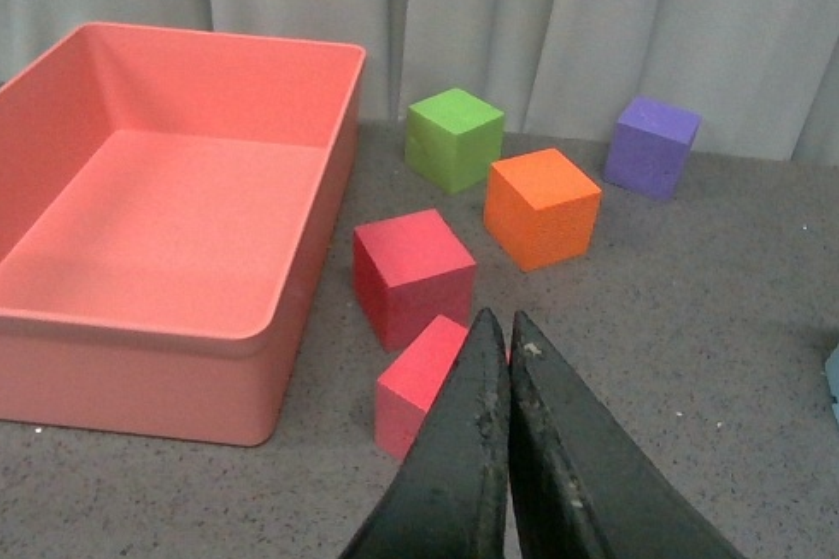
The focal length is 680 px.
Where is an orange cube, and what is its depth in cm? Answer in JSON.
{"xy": [542, 204], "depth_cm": 47.6}
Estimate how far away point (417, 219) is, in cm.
45.4
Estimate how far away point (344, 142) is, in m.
0.512
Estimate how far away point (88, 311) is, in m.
0.448
